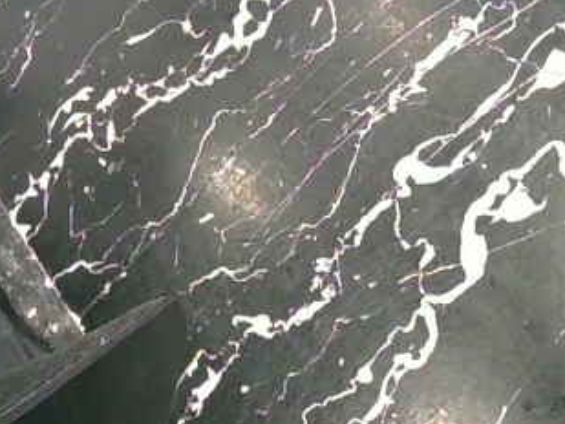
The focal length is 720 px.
What's the length of the vector from pixel [63, 103] to the counter near [408, 143] (cm)? Digits only. Answer: 21.2
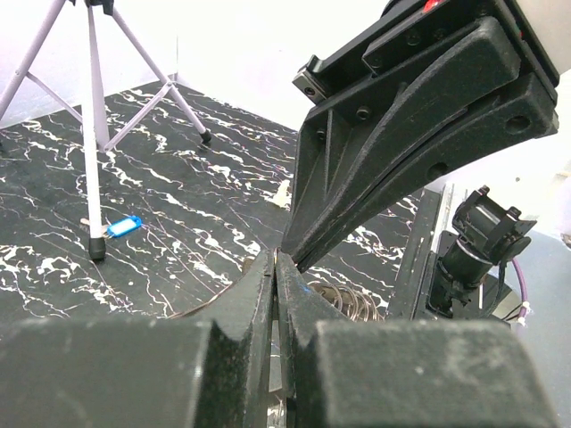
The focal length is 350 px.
What's the length of the vector from the blue key near [123, 227] to pixel [501, 117] (cm)? Digits only. Answer: 46.5
